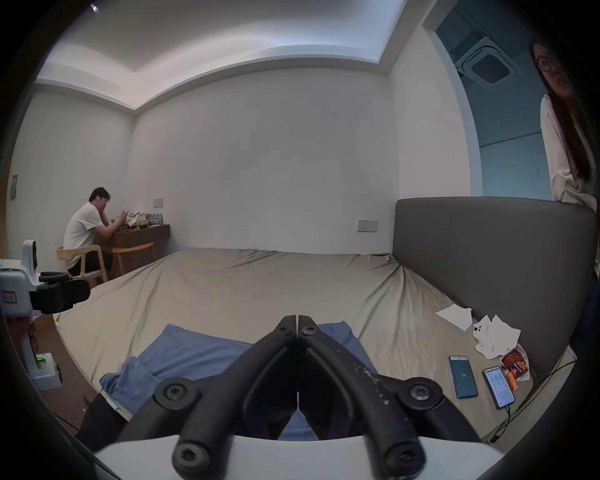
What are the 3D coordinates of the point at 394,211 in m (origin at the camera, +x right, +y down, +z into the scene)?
(0.835, -0.261, 1.419)

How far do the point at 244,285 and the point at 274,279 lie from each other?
17.4cm

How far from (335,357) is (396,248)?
1.512 meters

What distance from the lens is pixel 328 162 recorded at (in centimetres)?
138.6

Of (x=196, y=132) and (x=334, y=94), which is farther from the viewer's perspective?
(x=196, y=132)

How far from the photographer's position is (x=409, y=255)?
1125 millimetres

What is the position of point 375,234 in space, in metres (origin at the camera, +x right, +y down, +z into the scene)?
(0.660, -0.050, 1.468)

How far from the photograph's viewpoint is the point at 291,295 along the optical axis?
79.3 centimetres

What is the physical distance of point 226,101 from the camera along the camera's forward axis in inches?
51.77

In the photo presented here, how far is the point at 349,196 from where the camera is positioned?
4.679ft

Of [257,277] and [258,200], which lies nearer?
[257,277]

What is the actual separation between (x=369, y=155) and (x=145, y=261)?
2224 millimetres

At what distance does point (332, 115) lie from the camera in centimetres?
130.2

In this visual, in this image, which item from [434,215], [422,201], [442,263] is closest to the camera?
[442,263]

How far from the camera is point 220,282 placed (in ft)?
2.936

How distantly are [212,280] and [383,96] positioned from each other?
2091mm

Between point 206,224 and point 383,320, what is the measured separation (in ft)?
5.346

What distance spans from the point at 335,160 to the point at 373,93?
85.9 cm

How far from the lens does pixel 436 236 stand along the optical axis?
0.809 m

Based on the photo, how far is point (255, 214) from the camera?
150.8cm

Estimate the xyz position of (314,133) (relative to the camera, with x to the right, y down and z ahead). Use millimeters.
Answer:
(125, -918, 1346)

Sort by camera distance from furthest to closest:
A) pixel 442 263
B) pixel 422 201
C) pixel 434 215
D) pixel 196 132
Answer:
pixel 196 132 > pixel 422 201 > pixel 434 215 > pixel 442 263

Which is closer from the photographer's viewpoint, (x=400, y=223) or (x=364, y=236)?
(x=400, y=223)
